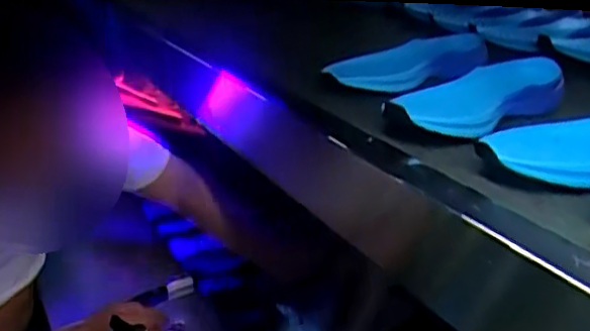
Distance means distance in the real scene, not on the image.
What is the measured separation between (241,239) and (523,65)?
2.064ft

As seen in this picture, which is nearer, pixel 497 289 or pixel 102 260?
pixel 497 289

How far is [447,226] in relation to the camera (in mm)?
560

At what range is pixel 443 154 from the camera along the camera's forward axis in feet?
1.935

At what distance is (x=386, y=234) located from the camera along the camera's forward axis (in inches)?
37.18

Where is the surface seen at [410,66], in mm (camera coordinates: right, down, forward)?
(139, -120, 763)

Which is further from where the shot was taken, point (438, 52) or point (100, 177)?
point (100, 177)

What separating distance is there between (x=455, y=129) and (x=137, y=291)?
2.074 ft

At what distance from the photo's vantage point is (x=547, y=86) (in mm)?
683

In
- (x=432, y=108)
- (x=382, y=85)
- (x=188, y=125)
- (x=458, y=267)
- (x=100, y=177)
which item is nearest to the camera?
(x=458, y=267)

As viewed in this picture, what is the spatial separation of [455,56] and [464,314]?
40.0 cm

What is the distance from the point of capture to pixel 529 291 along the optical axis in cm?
49.8

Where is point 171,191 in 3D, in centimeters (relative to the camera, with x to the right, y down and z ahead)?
(-20.3, 4.2, 103.9)

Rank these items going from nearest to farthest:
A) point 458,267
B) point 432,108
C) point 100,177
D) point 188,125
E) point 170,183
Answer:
point 458,267 < point 432,108 < point 170,183 < point 100,177 < point 188,125

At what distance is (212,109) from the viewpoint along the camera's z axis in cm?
109.0

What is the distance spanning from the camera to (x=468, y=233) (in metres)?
0.525

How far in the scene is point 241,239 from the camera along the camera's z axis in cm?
115.7

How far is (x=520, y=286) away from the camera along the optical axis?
1.600 feet

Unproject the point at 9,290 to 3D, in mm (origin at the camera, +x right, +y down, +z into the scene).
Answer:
(-389, 170, 862)

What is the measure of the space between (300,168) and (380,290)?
18.28 inches

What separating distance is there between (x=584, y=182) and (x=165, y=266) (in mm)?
799

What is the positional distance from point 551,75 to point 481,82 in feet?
0.270

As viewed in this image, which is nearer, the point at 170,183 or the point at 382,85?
the point at 382,85
